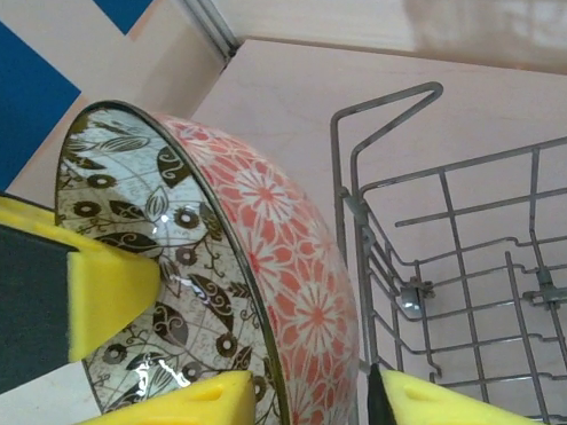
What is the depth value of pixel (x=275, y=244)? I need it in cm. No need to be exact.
10 cm.
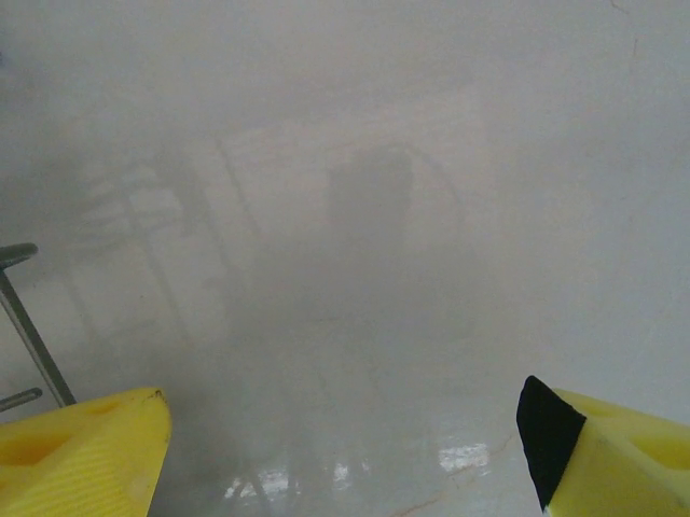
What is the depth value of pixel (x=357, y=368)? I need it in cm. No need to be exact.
16 cm.
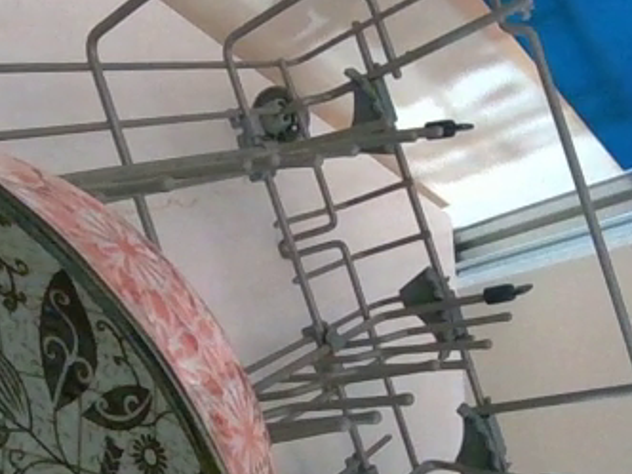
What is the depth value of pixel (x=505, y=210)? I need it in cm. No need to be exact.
64 cm.
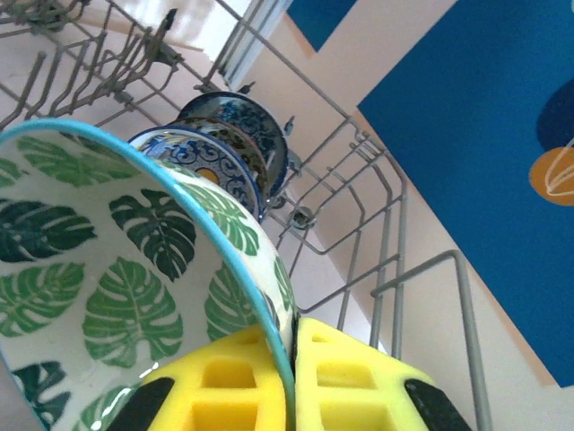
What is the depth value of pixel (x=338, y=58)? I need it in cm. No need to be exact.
51 cm.
